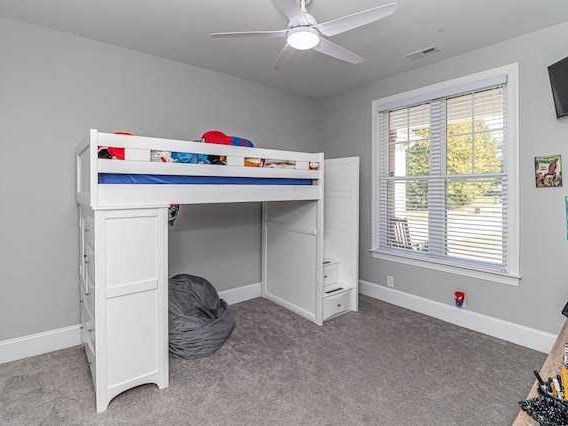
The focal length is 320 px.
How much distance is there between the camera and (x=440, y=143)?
10.5 ft

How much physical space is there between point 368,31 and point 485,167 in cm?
157

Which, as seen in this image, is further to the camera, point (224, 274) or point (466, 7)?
point (224, 274)

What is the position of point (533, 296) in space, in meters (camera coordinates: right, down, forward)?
(2.04, 0.68, 2.65)

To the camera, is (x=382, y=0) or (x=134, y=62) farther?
(x=134, y=62)

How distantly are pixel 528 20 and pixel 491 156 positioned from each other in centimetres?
103

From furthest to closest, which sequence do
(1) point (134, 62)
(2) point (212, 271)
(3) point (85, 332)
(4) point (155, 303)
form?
(2) point (212, 271) > (1) point (134, 62) > (3) point (85, 332) > (4) point (155, 303)

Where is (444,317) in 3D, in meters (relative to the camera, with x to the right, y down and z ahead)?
(1.57, 1.02, 3.18)

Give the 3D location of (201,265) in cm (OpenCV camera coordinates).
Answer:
(-87, 55, 341)

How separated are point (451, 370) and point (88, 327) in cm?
257

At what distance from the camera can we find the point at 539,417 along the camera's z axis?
1014 mm

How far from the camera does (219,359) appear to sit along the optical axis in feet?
8.12

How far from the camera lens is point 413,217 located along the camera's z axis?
3.46 metres

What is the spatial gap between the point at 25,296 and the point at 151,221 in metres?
1.41

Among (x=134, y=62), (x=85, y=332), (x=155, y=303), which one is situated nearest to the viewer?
(x=155, y=303)

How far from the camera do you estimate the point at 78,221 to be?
2.71m

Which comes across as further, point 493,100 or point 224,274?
point 224,274

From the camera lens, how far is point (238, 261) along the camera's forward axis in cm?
371

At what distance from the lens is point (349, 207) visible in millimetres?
3486

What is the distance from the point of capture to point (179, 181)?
2.21 m

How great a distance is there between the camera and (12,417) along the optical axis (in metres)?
1.84

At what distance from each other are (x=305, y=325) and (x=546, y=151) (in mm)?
2471

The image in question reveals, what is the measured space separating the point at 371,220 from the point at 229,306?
190cm
